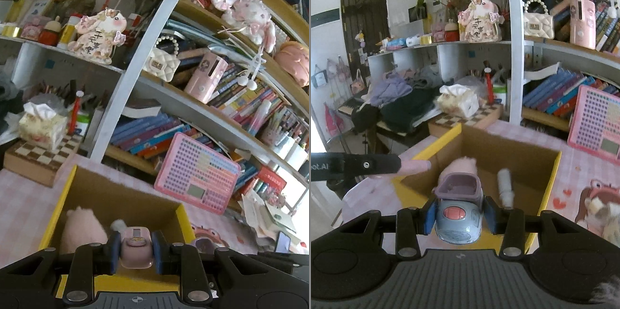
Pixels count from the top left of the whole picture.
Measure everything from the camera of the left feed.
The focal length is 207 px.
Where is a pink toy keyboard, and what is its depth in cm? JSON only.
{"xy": [196, 174], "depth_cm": 73.5}
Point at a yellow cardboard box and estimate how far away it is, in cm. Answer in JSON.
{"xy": [57, 210], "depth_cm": 26.3}
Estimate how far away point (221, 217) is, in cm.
77.9
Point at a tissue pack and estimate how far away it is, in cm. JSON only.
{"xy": [43, 127], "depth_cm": 47.3}
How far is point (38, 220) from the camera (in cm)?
37.3
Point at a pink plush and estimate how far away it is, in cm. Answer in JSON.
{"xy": [82, 230], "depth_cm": 31.8}
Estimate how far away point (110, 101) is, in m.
0.610
